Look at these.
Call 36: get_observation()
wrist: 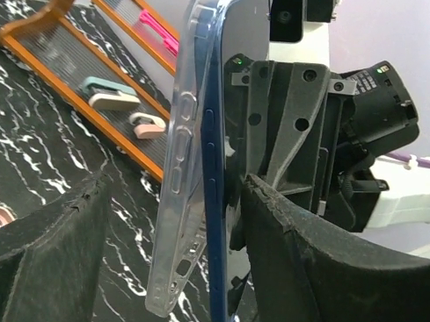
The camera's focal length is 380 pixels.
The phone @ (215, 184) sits 2 cm from the gripper's fingertips.
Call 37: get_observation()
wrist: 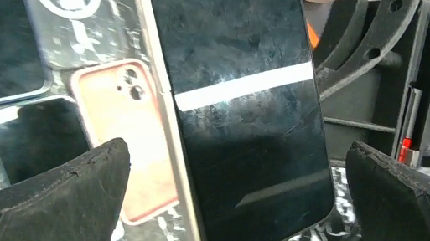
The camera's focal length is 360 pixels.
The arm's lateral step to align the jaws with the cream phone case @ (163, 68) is 3 cm to the left.
